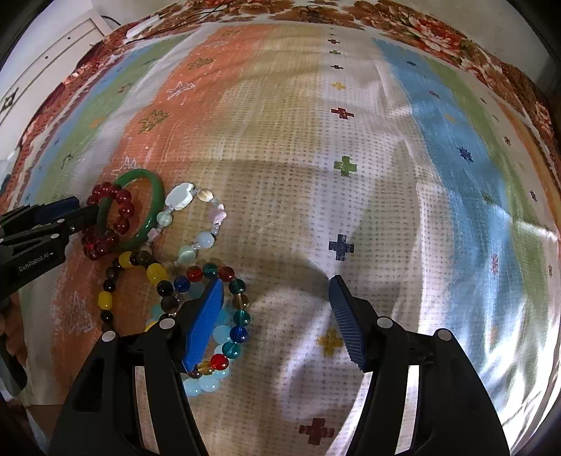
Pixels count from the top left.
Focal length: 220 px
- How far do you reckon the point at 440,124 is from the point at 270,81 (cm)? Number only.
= 19.2
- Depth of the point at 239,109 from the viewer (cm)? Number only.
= 17.2
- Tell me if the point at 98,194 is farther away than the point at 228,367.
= yes
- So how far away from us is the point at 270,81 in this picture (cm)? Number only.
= 18.9
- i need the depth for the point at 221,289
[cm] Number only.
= 10.9
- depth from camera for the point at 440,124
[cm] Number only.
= 16.6
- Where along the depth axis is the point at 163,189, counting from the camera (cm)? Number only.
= 14.5
